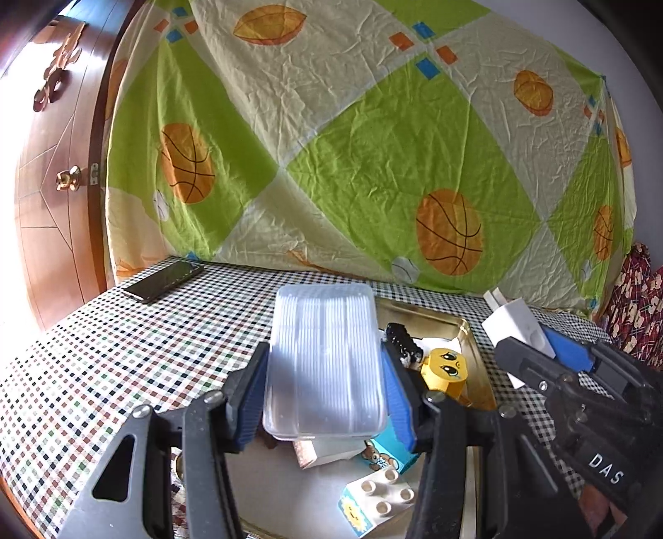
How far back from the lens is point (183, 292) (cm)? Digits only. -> 36.9
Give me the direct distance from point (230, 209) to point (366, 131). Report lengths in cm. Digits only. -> 28.2
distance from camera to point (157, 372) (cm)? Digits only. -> 20.7
